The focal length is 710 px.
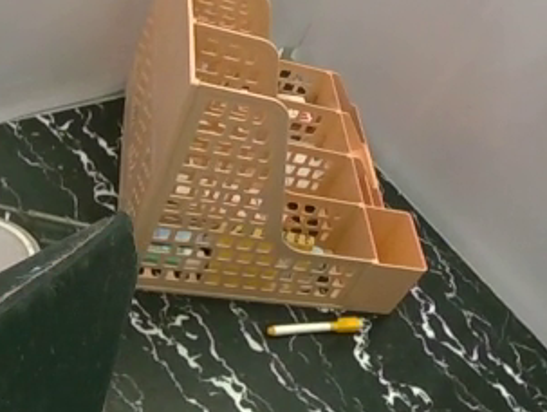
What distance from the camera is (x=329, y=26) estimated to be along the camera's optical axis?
1080mm

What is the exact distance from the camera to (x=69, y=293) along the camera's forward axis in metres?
0.121

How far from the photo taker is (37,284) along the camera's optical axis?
11.0 cm

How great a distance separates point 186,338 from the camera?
72.4 centimetres

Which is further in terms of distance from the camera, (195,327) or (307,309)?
(307,309)

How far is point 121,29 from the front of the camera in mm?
861

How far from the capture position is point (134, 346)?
70.0 centimetres

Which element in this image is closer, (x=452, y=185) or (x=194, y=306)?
(x=194, y=306)

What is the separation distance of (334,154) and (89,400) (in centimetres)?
74.3

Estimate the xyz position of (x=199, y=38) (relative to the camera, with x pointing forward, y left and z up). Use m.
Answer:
(0.613, 0.063, 0.145)

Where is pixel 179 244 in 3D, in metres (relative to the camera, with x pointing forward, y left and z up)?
(0.700, 0.088, -0.036)

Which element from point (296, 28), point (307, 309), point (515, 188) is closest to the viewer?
point (307, 309)

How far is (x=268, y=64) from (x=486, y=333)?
46.1cm

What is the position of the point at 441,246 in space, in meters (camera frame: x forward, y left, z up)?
(0.954, -0.229, -0.055)

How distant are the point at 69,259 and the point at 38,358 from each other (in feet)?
0.059

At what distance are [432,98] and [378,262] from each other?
1.027ft

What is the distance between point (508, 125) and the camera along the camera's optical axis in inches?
34.83

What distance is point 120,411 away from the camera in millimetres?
654

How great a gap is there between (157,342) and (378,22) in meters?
0.558

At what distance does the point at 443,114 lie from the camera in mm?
960

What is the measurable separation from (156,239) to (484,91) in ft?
1.555

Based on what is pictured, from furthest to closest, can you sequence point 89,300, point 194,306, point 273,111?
point 194,306
point 273,111
point 89,300
